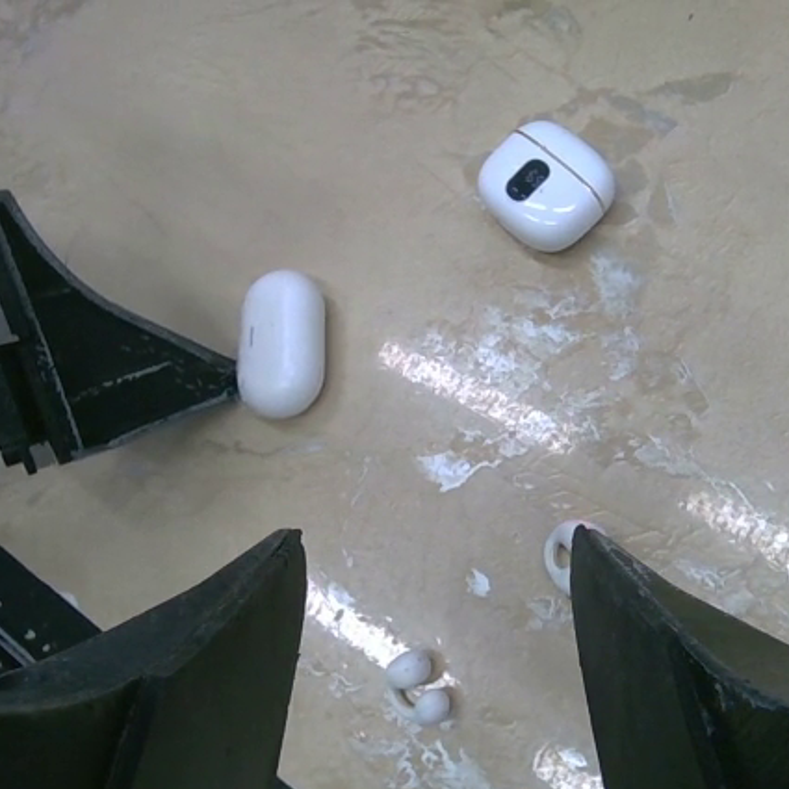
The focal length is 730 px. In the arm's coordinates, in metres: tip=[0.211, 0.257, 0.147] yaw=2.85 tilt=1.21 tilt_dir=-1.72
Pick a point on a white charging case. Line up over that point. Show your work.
White charging case: pixel (544, 184)
Going straight down, the gripper lands at: (564, 607)
Gap right in the image ≈ 0.008 m (as if seen from straight overhead; perspective puts the point's pixel left of the landing spot)
Gap up in the image ≈ 0.159 m
Image right, in the arm's axes = (cos(yaw), sin(yaw)) = (cos(2.85), sin(2.85)) = (-0.958, 0.287)
Image up, in the arm's axes = (-sin(yaw), cos(yaw)) = (-0.287, -0.958)
Move = gap right * image right + gap up * image up = 0.008 * (-0.958, 0.287) + 0.159 * (-0.287, -0.958) = (-0.053, -0.150) m
Target = tip + move = (0.211, 0.257) + (-0.053, -0.150) = (0.158, 0.107) m
Distance to move = sqrt((-0.053)^2 + (-0.150)^2) = 0.159 m
Lined up before moving (within 0.02 m)? 0.159 >= 0.02, so no
